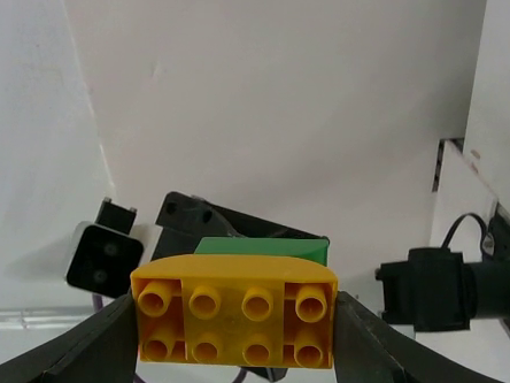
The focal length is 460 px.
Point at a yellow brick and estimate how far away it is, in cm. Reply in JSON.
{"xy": [210, 308], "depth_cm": 13.4}
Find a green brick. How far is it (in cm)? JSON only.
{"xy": [313, 250], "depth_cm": 17.2}
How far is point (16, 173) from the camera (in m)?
0.767
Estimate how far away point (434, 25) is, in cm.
63.0
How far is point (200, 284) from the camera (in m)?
0.132
